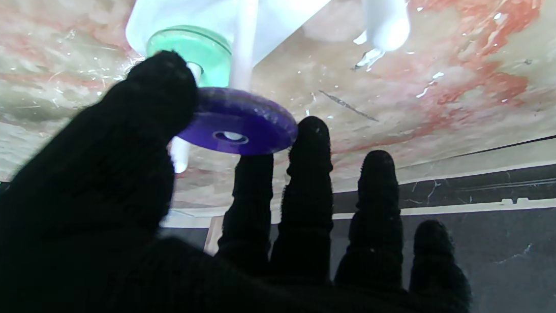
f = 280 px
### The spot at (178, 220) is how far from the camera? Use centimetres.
Estimated at 108.4 centimetres.

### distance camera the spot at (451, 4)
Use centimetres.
It's roughly 17.7 centimetres from the lens.

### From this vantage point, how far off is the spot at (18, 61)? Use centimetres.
Depth: 23.3 centimetres.

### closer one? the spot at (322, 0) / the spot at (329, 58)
The spot at (322, 0) is closer to the camera.

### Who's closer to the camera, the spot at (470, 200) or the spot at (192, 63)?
That would be the spot at (192, 63).

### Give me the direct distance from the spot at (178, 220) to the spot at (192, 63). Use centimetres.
~99.5 centimetres

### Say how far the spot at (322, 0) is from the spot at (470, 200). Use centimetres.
Best guess: 41.7 centimetres.

